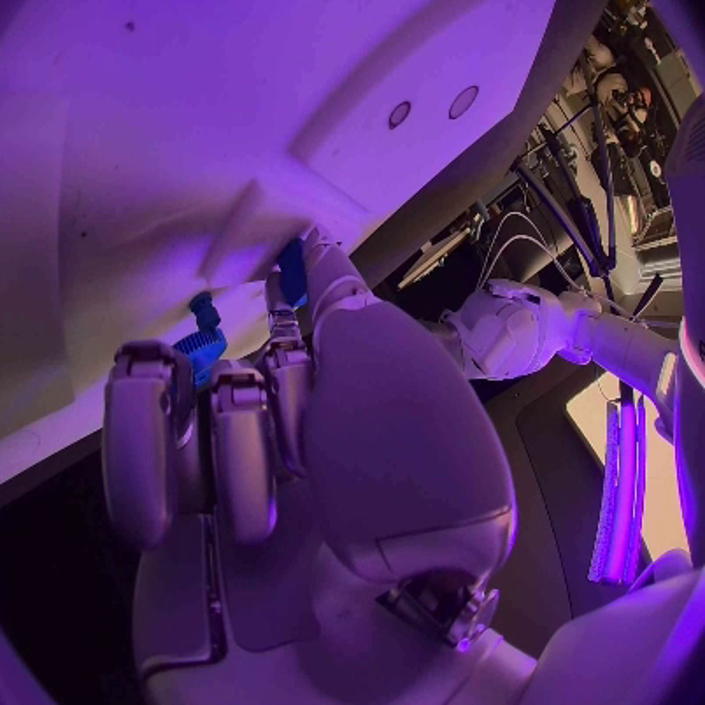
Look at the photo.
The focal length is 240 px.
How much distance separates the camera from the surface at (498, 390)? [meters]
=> Roughly 2.958 m.
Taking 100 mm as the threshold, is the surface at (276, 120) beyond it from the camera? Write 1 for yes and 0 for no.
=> 0
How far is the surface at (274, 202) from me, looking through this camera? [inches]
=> 3.5 in.
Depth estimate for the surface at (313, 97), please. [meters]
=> 0.062 m or so.
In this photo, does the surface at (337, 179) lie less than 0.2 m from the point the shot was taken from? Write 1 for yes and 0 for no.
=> 1
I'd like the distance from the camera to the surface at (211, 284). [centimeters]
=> Depth: 10.2 cm.
